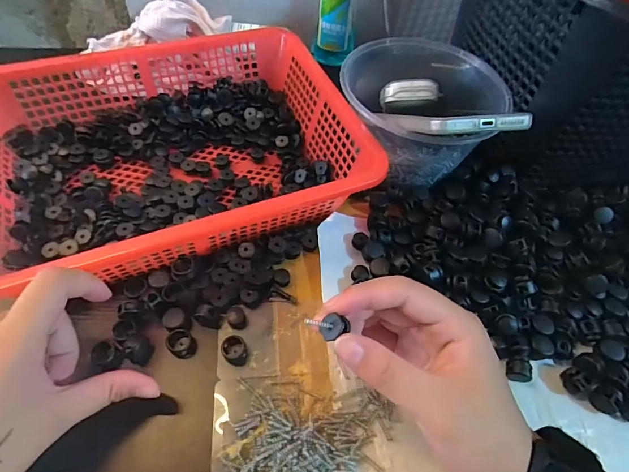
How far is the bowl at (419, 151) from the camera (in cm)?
35.7
